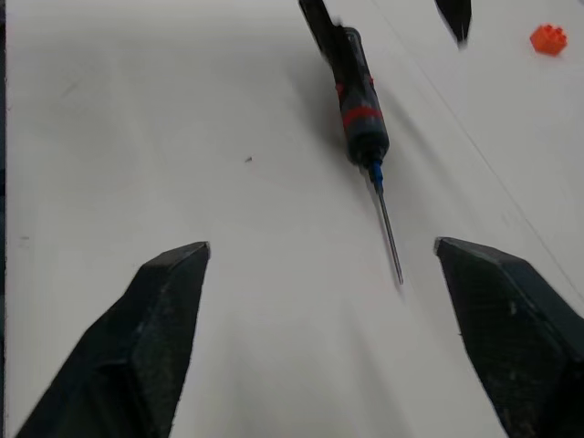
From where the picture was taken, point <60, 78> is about 292 millimetres away.
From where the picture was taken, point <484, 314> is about 77 millimetres away.
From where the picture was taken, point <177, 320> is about 75 millimetres away.
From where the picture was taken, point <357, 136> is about 281 millimetres away.
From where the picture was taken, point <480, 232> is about 312 millimetres away.
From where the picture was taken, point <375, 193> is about 305 millimetres away.
